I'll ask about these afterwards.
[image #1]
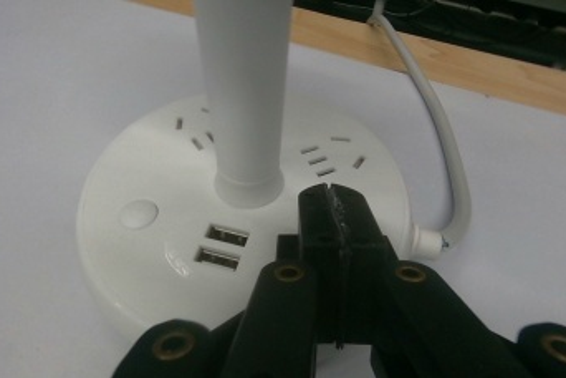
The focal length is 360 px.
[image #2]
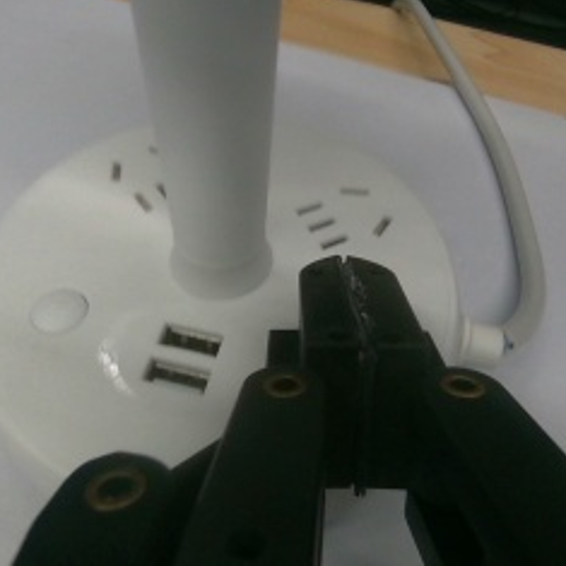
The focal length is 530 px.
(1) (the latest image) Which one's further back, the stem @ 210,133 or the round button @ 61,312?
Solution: The round button
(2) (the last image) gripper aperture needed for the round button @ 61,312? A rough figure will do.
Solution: About 1 cm
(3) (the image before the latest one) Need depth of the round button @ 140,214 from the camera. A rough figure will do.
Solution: About 12 cm
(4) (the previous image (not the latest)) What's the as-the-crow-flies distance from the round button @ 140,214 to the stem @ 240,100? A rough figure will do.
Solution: About 5 cm
